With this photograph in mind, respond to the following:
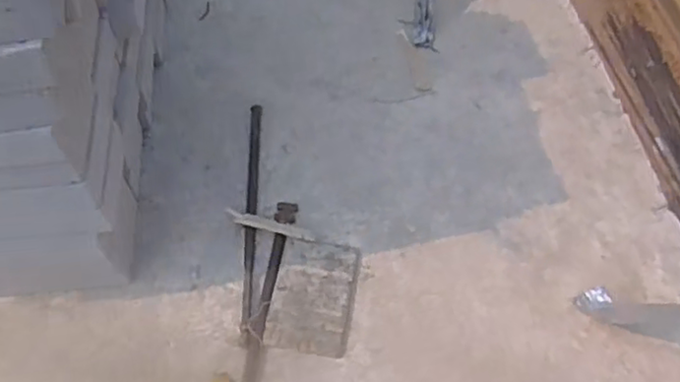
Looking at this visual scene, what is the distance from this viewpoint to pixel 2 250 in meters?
1.337

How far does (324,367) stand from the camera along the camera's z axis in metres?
1.293

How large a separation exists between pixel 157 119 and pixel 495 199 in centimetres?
83.3

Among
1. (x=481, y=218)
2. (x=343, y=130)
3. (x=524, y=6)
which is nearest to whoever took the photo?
(x=481, y=218)

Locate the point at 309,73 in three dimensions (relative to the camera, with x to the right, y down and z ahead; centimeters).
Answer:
(-8.2, -31.4, 178.6)

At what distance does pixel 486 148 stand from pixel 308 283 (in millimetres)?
545

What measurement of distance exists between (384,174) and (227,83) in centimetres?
49.4

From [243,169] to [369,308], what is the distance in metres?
0.455

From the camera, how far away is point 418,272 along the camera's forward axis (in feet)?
4.671

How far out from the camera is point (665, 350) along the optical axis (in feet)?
4.494

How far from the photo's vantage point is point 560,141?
1.625 m

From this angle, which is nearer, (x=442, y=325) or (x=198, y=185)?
(x=442, y=325)

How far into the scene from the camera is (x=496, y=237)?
1.483 m

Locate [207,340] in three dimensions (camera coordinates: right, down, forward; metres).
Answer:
(-0.264, 0.297, 1.330)

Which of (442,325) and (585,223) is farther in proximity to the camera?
(585,223)

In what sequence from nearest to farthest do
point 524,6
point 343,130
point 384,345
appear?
point 384,345, point 343,130, point 524,6

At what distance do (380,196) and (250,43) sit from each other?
592 mm

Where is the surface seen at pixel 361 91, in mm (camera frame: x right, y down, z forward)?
(57, -261, 1747)

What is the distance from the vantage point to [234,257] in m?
1.420

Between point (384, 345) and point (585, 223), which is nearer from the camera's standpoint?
point (384, 345)

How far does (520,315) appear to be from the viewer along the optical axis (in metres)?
1.377

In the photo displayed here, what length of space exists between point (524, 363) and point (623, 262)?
34.6cm

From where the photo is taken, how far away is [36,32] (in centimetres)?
83.1
